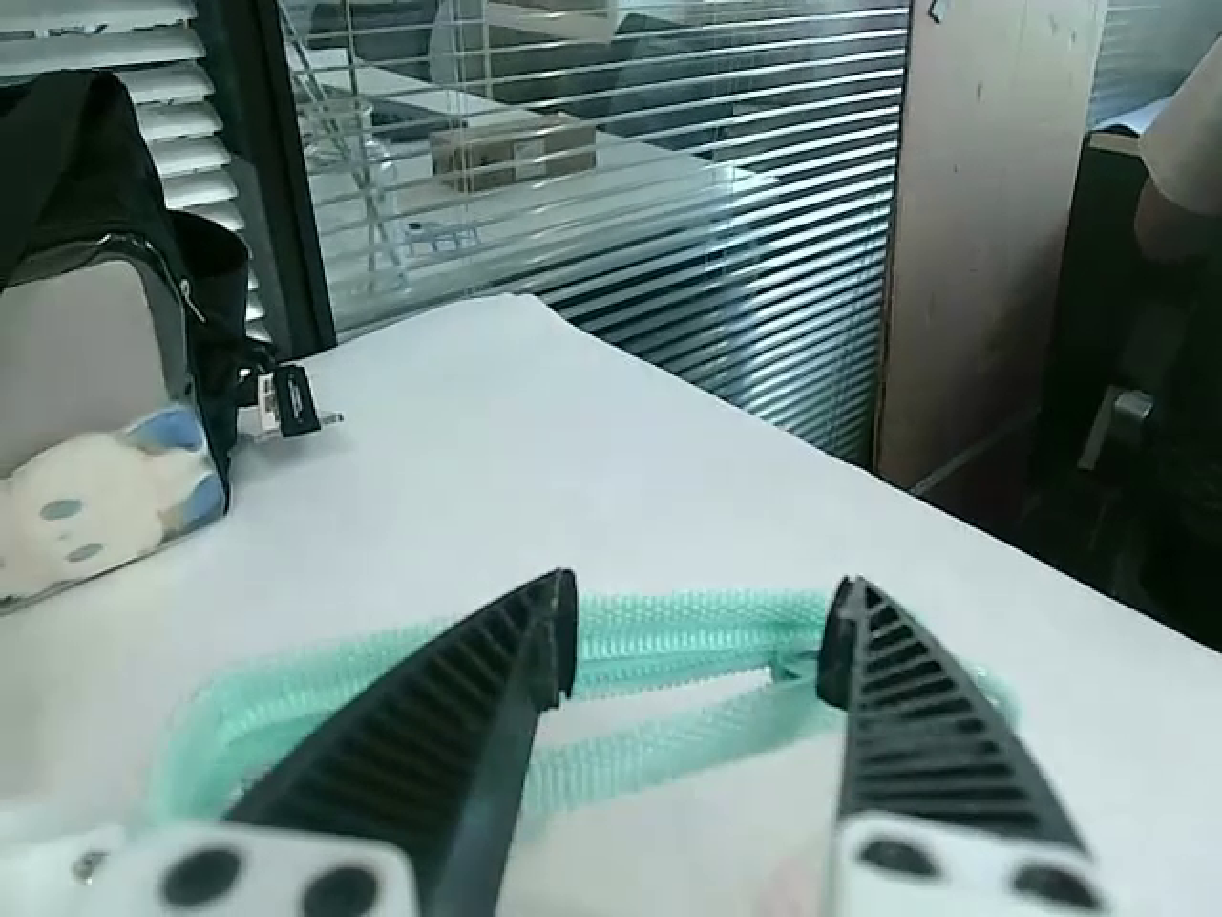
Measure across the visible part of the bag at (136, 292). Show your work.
Physical span ≈ 21.4 cm
Edge pixels: (136, 119), (136, 556)
Span in pixels = 556 - 119 = 437 px
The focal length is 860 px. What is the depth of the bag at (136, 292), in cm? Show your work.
Distance = focal length · physical span / span in pixels = 860 · 21.4 / 437 = 42.1 cm
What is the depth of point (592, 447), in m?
0.55
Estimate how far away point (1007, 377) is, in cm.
101.9
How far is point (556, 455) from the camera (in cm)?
53.9
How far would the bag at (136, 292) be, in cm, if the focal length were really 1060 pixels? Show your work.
Distance = focal length · physical span / span in pixels = 1060 · 21.4 / 437 = 51.9 cm
